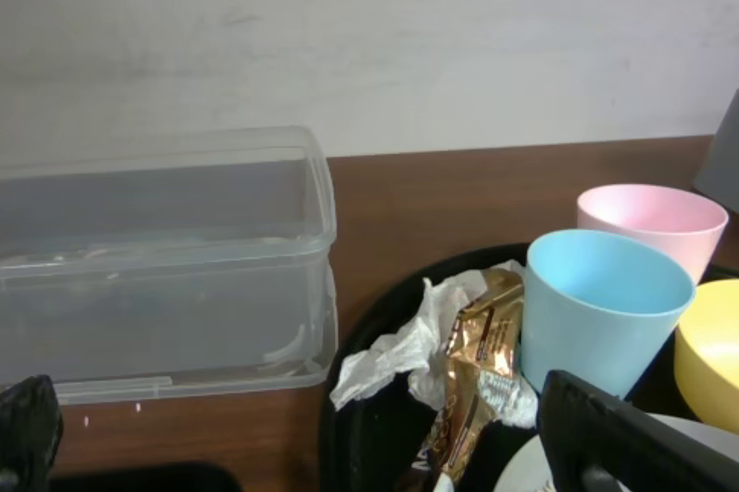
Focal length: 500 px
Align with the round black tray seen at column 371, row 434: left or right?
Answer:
Going by the photo, right.
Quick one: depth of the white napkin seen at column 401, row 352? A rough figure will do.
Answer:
Approximately 29cm.
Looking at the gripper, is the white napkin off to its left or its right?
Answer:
Should be right.
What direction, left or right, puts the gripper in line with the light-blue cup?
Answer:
Right, that's it.
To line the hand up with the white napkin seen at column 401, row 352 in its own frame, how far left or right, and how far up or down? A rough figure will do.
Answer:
Go 6cm right and 12cm down.
